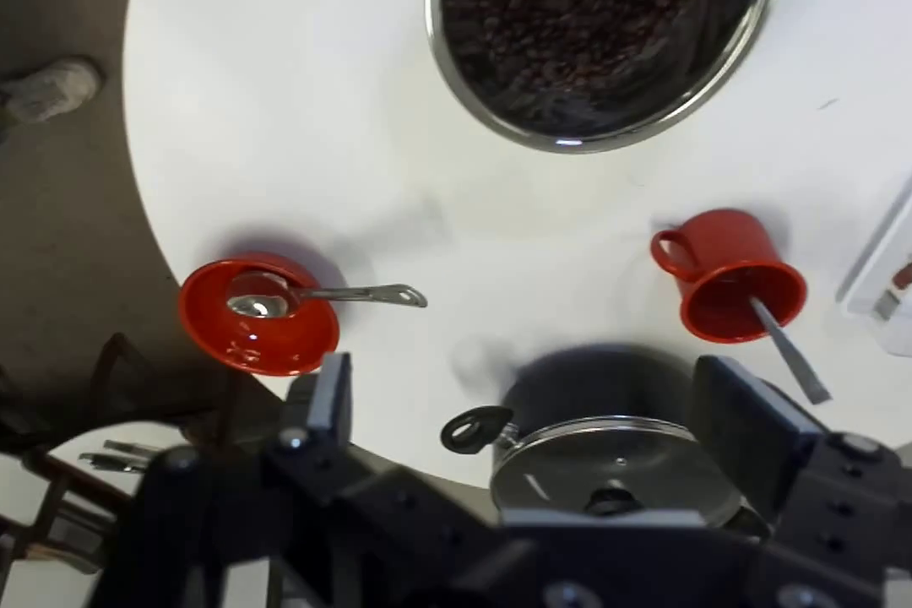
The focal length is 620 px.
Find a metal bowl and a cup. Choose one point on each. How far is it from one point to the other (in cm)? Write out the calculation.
Metal bowl: pixel (570, 144), depth ≈ 43.9 cm
Cup: pixel (731, 241), depth ≈ 47.6 cm
Offset across the image ≈ 14.9 cm
Depth offset = 47.6 − 43.9 = 3.7 cm
Total distance = √(offset across the image² + depth offset²) = √(14.9² + 3.7²) = 15.4 cm
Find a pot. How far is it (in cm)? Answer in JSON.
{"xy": [596, 388], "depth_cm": 58.7}
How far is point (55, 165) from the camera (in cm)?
137.0
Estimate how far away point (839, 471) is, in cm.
11.1
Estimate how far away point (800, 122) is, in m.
0.477
